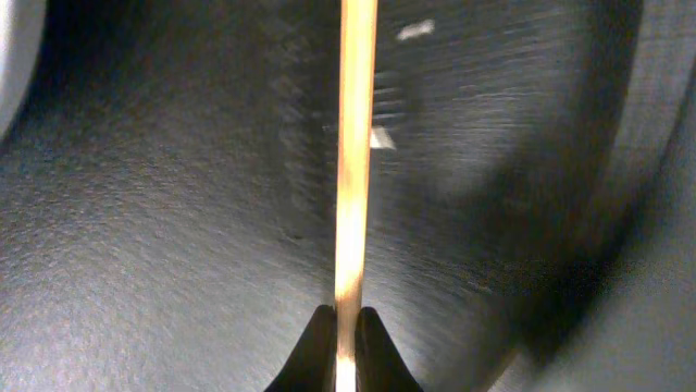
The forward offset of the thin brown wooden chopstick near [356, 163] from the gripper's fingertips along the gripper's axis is 1 cm.
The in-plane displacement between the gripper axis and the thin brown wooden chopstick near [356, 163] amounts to 0 cm right and 4 cm up.
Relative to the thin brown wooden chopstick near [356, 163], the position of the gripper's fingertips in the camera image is lower.
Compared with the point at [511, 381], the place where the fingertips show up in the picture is higher.
